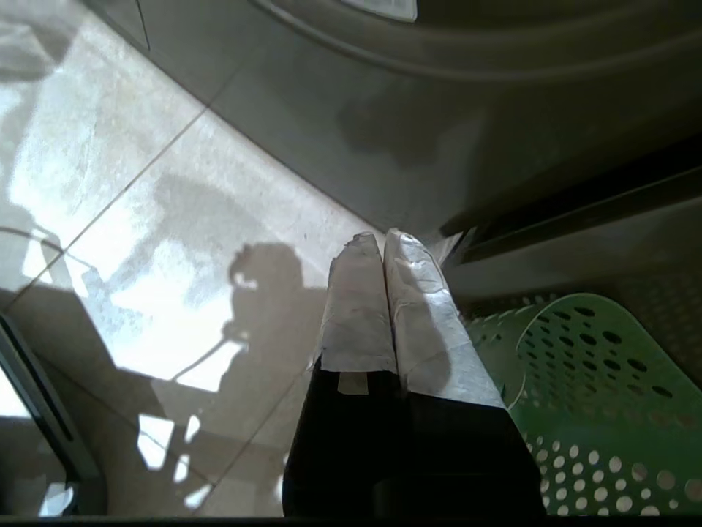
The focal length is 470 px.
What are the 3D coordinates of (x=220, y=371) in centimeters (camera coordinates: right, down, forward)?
(-17.3, 14.2, 62.4)

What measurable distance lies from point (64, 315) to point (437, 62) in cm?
52.6

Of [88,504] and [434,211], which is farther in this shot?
[434,211]

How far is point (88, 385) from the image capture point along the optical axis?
22.86 inches

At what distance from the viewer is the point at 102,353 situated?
58.9cm

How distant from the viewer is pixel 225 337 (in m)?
0.632

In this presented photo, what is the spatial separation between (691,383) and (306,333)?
0.437m

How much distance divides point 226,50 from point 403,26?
0.732 ft

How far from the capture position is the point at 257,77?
1.677ft

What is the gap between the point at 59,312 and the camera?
58.3 cm

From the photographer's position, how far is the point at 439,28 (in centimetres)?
35.7

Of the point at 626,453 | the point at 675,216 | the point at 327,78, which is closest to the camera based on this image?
the point at 675,216

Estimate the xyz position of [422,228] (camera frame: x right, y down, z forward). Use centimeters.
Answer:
(9.0, -4.6, 60.6)

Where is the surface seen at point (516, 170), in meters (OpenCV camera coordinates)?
(0.143, -0.081, 0.412)

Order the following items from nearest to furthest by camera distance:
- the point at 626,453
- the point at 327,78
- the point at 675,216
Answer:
1. the point at 675,216
2. the point at 327,78
3. the point at 626,453

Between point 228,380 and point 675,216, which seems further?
point 228,380

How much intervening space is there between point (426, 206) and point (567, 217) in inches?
6.05

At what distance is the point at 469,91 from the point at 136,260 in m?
0.466

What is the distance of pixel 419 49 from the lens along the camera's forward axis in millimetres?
365

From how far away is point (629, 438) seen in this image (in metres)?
0.544

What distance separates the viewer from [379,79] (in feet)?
1.321

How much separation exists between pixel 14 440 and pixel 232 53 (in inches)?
16.09

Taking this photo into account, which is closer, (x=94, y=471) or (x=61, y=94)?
(x=94, y=471)
